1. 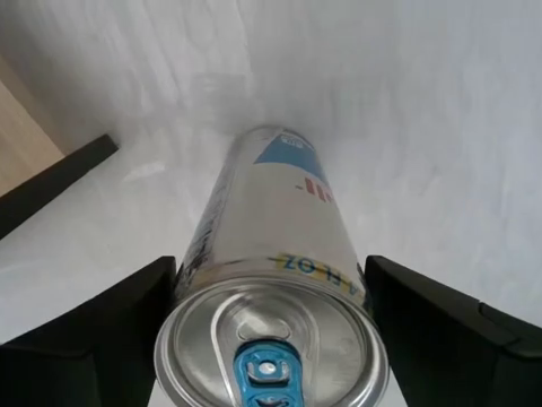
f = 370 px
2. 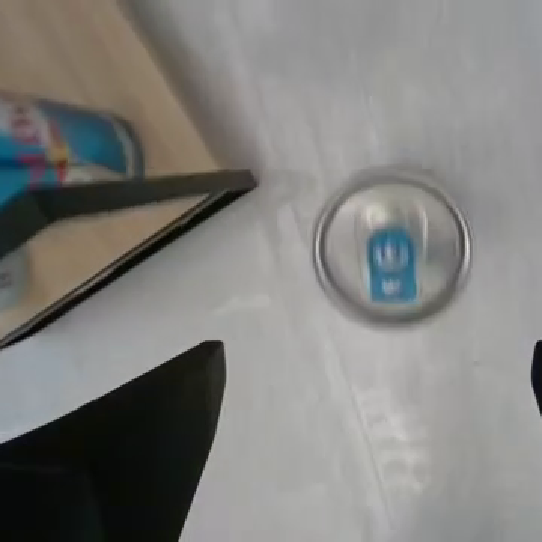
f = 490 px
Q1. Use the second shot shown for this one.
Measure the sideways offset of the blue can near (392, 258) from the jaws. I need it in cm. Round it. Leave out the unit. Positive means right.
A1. +3

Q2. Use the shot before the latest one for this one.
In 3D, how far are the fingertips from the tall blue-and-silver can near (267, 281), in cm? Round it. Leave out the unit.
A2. 4

